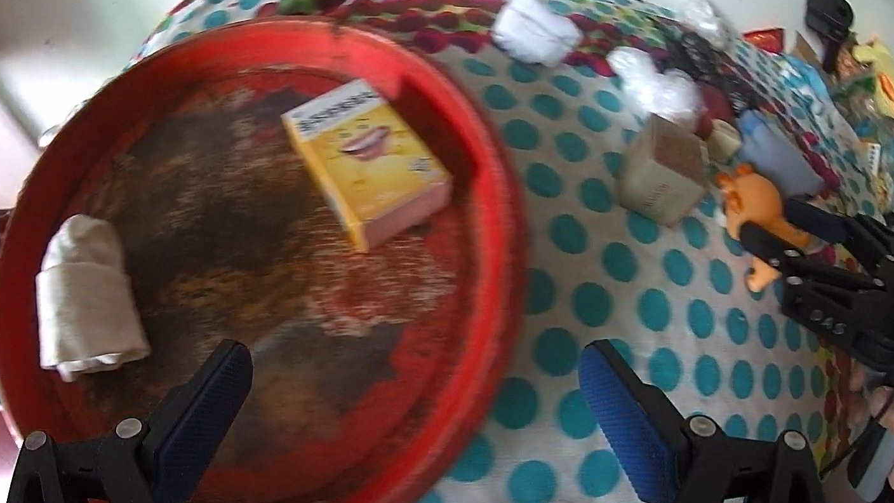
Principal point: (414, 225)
**Question:** in camera coordinates (x right, y down, z forward), what is the position of the toy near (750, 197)? use centimeters.
**Answer:** [21.4, -2.2, 18.1]

